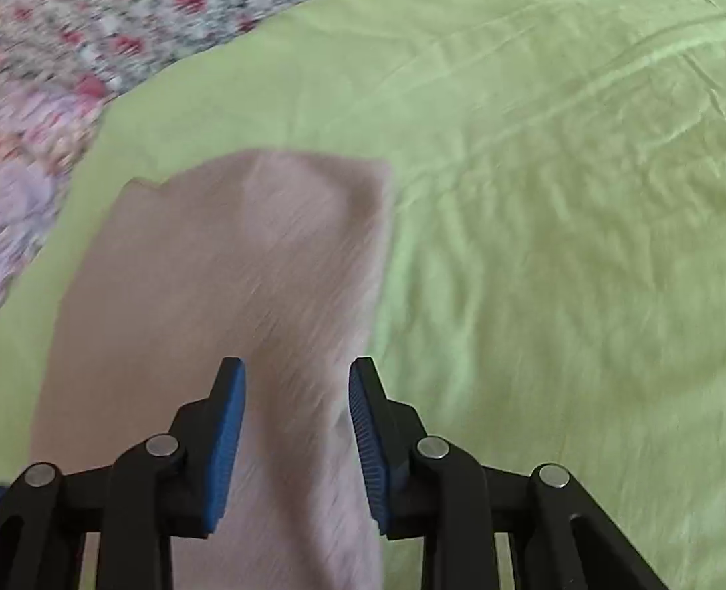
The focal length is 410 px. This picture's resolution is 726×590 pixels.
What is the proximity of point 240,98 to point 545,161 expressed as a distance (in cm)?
32.0

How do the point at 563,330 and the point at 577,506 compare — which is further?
the point at 563,330

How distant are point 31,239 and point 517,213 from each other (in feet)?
2.125

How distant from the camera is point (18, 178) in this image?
1.502ft

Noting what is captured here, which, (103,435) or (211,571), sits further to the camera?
(103,435)

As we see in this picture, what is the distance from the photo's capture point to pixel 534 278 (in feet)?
0.676

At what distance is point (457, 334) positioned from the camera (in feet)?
0.688

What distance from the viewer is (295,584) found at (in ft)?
0.445

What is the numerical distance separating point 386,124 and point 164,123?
30.4 centimetres

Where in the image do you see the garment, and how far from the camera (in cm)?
[226, 305], 20.5 cm

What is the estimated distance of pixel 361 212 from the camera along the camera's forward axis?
22.8 cm

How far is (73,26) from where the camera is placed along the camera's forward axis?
1.354 feet

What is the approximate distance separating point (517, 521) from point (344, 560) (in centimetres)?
8.5

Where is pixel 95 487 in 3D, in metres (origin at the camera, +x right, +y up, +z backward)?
(-0.050, -0.040, -0.063)

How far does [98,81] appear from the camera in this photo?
0.511m

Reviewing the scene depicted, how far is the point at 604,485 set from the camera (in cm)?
13.3

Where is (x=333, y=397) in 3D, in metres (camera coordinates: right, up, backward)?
(-0.010, -0.039, -0.153)
